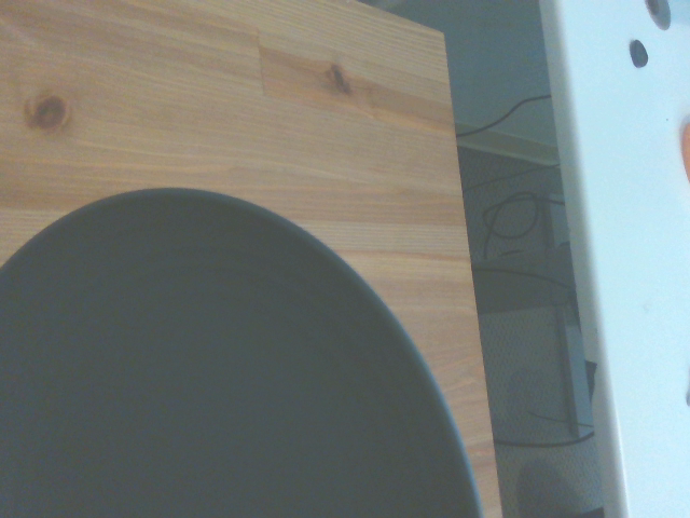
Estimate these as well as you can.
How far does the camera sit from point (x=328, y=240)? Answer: approx. 413 millimetres
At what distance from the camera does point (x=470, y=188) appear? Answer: approx. 1720 millimetres
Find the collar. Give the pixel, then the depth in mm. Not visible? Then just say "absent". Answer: absent
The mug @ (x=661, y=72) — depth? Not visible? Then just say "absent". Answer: absent
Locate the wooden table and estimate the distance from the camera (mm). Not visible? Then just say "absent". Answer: (x=216, y=97), 376 millimetres
